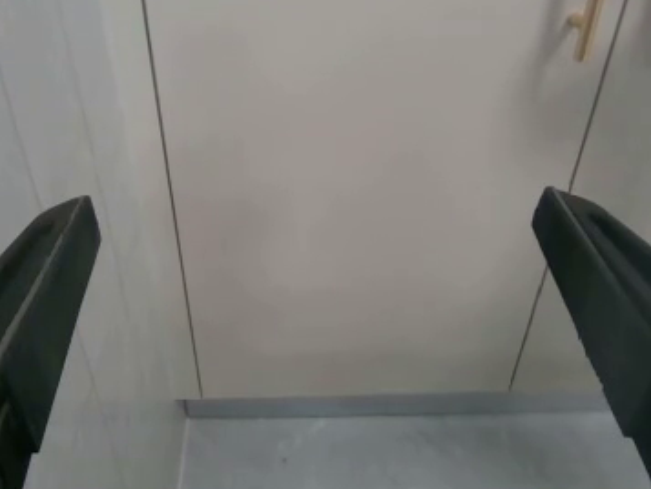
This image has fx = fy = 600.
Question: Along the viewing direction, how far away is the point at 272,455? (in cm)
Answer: 84.8 cm

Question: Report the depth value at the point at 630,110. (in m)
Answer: 0.609 m

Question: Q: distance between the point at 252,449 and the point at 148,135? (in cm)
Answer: 48.9 cm

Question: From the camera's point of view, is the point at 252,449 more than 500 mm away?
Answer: yes

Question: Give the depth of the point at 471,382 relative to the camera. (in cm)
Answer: 85.5 cm

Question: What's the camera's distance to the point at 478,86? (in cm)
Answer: 59.2 cm

